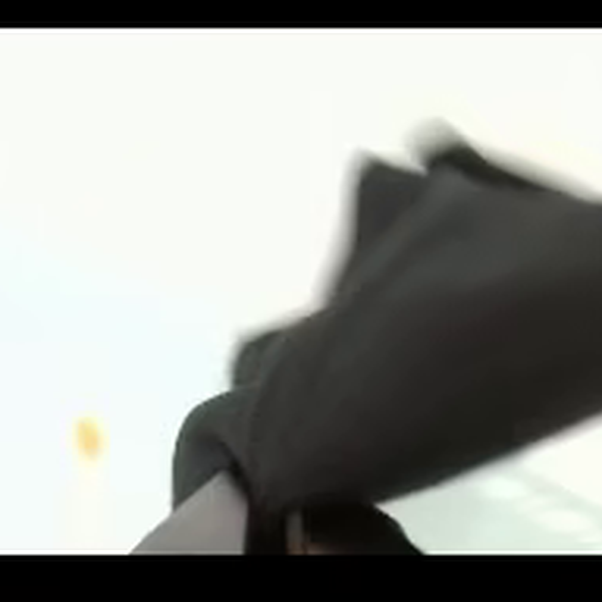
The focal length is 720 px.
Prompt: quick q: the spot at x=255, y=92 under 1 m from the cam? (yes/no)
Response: yes

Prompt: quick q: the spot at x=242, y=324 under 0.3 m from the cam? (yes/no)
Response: no

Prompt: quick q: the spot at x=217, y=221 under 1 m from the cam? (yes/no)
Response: yes

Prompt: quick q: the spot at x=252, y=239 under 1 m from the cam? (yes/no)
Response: yes

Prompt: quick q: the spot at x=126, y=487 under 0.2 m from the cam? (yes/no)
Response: no

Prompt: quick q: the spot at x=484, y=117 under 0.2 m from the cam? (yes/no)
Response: no

